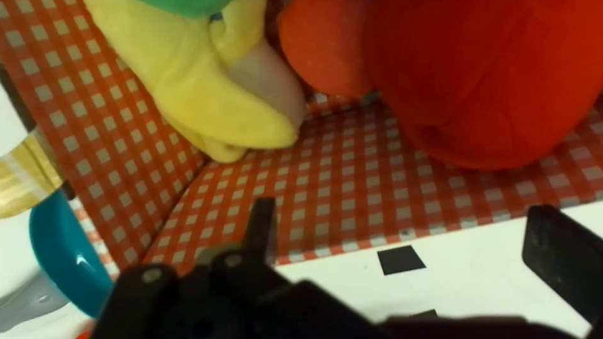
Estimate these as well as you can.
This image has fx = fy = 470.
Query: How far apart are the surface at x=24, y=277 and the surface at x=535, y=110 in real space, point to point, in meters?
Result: It comes to 0.350 meters.
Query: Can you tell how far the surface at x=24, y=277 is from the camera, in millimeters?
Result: About 340 millimeters from the camera.
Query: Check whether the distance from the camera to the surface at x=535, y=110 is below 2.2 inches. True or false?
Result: False
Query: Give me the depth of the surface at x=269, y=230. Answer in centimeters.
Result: Approximately 13.6 centimeters.
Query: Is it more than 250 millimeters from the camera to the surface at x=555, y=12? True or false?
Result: False
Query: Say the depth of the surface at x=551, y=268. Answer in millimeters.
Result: The camera is 141 millimeters from the surface at x=551, y=268.
